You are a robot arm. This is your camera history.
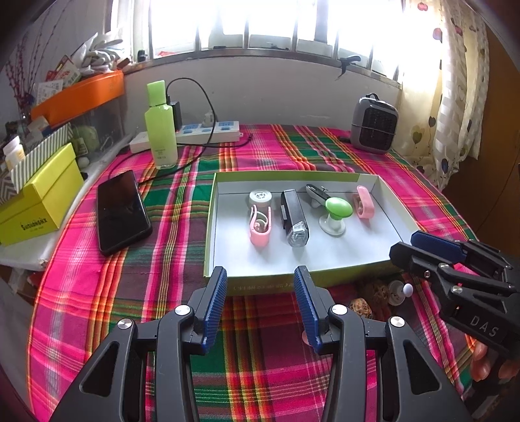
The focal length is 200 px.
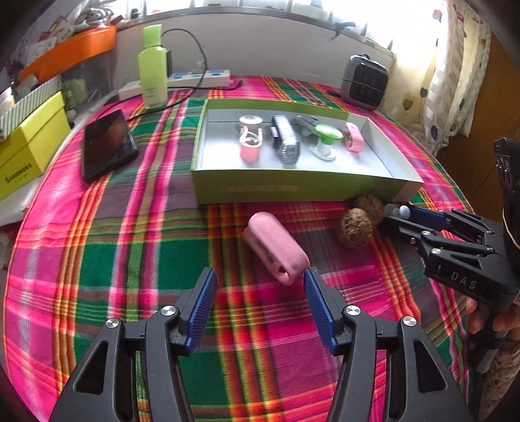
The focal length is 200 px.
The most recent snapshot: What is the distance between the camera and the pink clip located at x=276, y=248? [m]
0.117 m
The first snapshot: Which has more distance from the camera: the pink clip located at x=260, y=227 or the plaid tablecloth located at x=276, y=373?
the pink clip
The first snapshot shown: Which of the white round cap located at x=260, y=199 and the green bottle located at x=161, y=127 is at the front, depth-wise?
the white round cap
